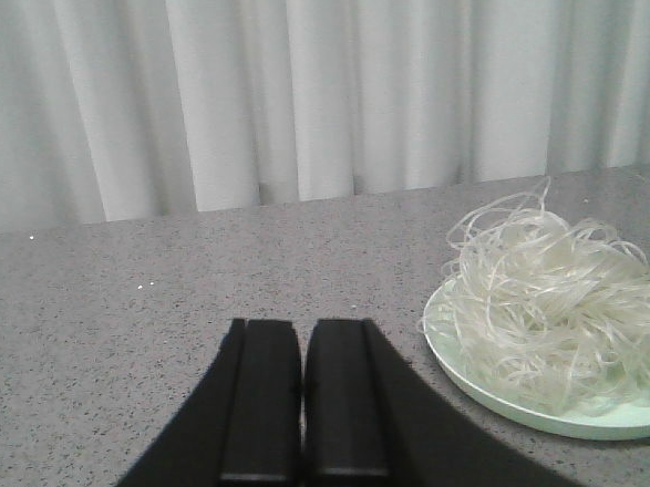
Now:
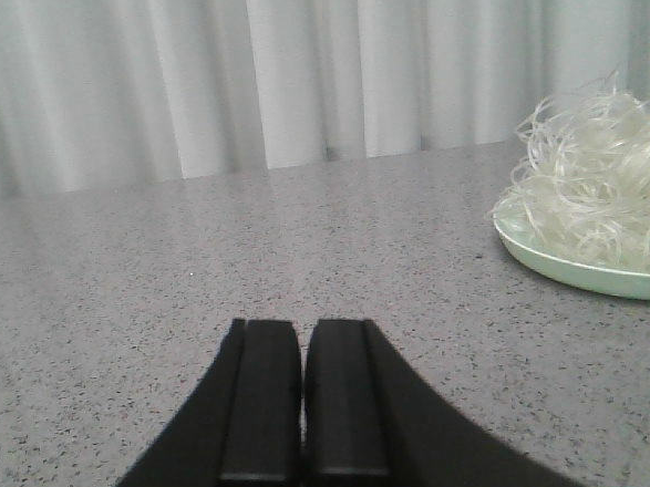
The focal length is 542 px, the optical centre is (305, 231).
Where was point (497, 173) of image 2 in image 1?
[427, 235]
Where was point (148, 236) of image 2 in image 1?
[70, 316]
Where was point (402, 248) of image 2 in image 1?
hidden
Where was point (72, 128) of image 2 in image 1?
out of view
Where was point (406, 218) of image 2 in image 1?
[341, 300]
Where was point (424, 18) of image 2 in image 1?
[357, 63]
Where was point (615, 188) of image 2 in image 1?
[539, 318]
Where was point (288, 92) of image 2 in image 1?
[218, 136]
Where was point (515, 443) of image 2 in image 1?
out of view
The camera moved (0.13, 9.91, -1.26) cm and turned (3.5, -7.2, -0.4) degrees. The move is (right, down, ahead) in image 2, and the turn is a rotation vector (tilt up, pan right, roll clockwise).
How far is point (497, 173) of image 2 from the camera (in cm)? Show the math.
Same point in image 1: (427, 235)
Lens distortion: small
Without the rotation = (427, 235) rotated by (-3.5, 7.2, 0.4) degrees = (501, 270)
Disparity in y = 270 - 173 = 97 px
Pixels from centre = 270 - 231 = 39 px
Depth = (focal length · move down - pixels from centre · move ahead) / disparity = (542 · 9.91 - 39 · (-1.26)) / 97 = (5371.22 - (-49.14)) / 97 = 5420.36 / 97 = 55.9 cm
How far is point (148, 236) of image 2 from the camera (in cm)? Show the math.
Same point in image 1: (70, 316)
Lens distortion: small
Without the rotation = (70, 316) rotated by (-3.5, 7.2, 0.4) degrees = (144, 344)
Disparity in y = 344 - 236 = 108 px
Pixels from centre = 344 - 231 = 113 px
Depth = (focal length · move down - pixels from centre · move ahead) / disparity = (542 · 9.91 - 113 · (-1.26)) / 108 = (5371.22 - (-142.38)) / 108 = 5513.6 / 108 = 51.1 cm
